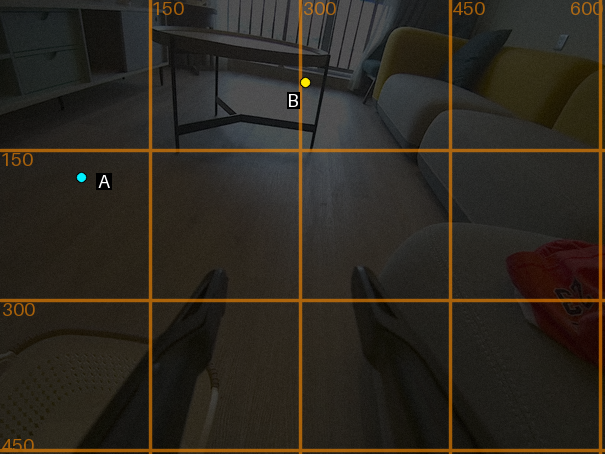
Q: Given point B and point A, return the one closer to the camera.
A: point A
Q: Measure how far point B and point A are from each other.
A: 271.6 cm
